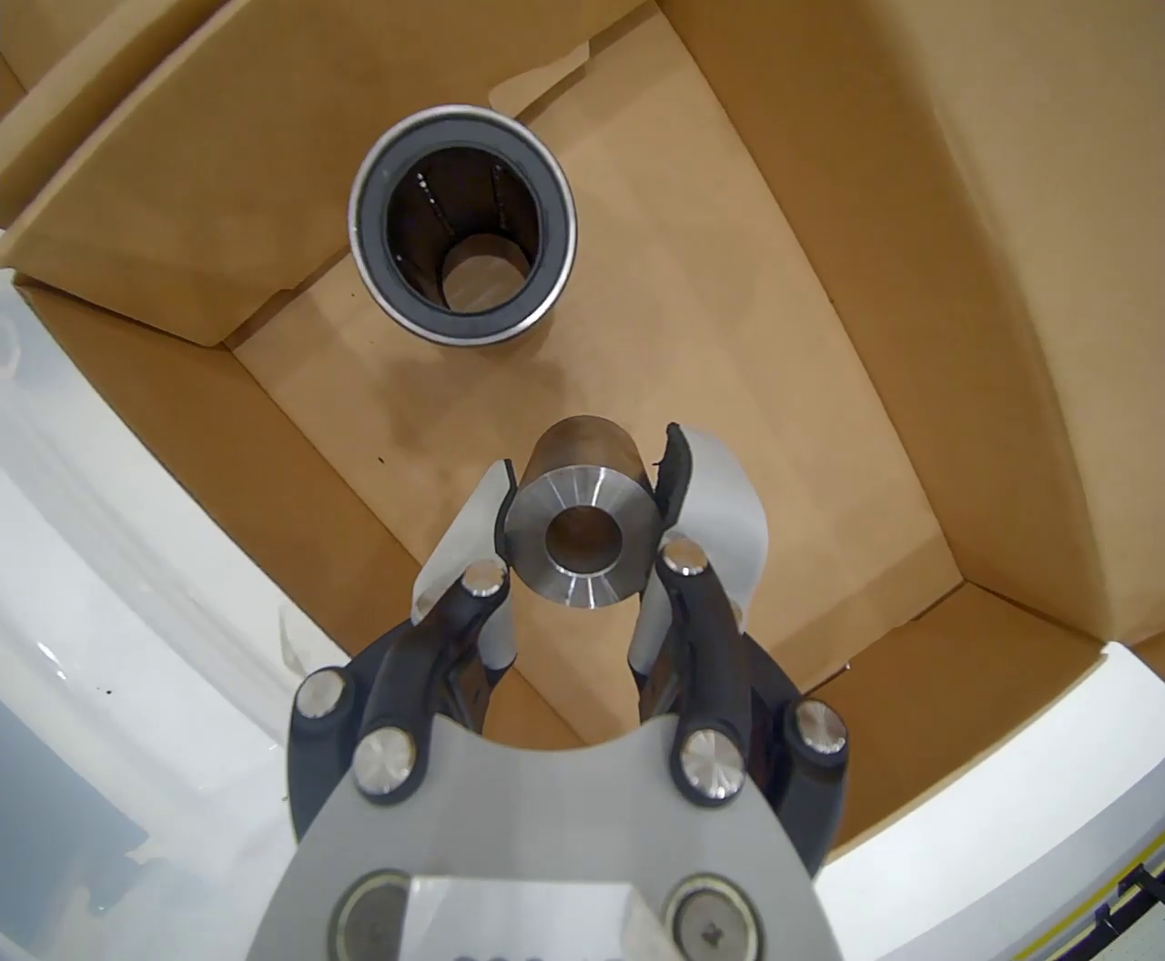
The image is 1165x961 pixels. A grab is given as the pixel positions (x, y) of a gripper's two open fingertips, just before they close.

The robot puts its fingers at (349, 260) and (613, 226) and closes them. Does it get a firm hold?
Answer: Yes

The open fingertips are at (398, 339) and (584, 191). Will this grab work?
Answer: Yes

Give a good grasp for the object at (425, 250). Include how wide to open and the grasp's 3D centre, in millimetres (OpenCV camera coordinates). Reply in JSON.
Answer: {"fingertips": [[382, 335], [591, 182]], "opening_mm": 73, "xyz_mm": [-24, -57, 122]}

